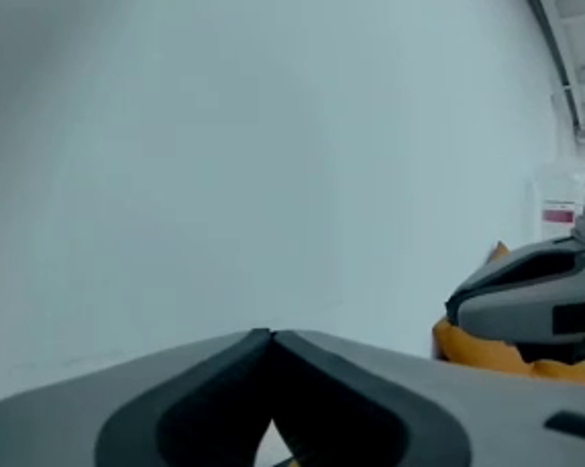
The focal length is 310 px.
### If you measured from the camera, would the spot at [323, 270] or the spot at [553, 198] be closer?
the spot at [323, 270]

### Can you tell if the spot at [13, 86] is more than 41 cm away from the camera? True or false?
false

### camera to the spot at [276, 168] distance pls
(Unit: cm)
43.1 cm

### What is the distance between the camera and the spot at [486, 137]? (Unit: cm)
98.0 cm

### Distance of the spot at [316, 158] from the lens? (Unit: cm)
47.7 cm

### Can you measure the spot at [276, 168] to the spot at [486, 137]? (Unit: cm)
94.4 cm

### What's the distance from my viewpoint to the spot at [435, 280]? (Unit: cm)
79.2 cm

